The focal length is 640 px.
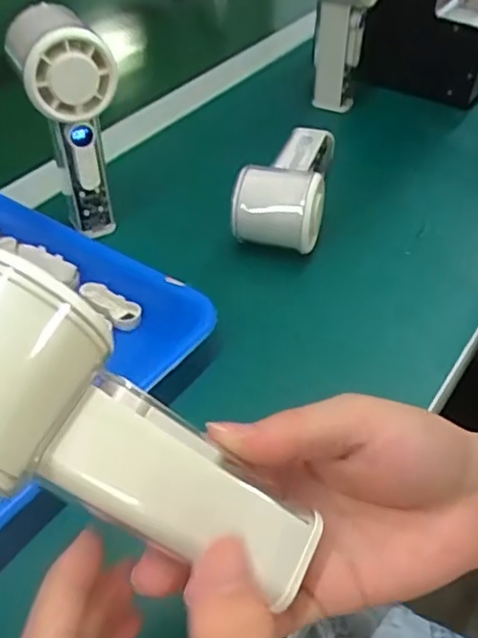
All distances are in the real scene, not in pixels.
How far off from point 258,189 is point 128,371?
0.156 m

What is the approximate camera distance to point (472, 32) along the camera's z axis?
2.047 ft

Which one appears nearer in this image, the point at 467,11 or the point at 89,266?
the point at 89,266

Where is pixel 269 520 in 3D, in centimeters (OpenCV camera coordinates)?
(1.1, 7.0, 22.0)

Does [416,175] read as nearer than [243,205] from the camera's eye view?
No

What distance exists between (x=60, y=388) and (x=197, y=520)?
6.3cm

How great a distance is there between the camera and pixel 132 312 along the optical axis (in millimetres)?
430

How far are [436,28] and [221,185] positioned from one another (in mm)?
290

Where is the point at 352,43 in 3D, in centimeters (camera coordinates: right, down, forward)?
(10.7, -25.6, 60.8)

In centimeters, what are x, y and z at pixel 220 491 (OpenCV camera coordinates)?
(-0.6, 5.8, 21.4)

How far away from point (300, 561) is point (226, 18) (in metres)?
1.424

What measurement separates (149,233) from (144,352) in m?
0.130

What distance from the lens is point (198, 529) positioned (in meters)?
0.209

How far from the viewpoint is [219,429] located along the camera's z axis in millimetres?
223

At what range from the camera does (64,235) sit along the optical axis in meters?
0.461

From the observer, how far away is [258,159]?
540 mm

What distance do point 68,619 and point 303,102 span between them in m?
0.558

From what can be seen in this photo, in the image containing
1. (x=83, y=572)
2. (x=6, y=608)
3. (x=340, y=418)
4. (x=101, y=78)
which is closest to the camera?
(x=83, y=572)

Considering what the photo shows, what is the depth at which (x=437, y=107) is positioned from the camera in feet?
2.125

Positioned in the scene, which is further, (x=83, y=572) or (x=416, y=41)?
(x=416, y=41)

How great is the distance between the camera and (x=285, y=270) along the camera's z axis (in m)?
0.485

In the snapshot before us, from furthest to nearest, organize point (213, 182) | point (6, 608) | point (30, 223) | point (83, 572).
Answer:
point (213, 182) > point (30, 223) > point (6, 608) > point (83, 572)

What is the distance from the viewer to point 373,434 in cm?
23.0
